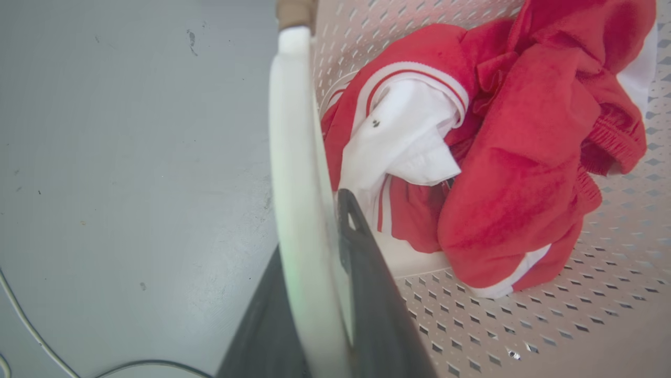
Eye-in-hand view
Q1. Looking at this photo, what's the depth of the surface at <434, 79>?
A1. 7.1 in

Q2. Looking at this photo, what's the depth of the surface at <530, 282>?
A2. 9.0 in

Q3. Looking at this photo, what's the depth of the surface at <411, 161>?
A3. 6.7 in

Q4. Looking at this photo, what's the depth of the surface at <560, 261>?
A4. 9.1 in

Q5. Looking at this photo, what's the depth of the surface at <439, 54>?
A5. 7.2 in

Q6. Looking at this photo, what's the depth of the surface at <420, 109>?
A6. 7.0 in

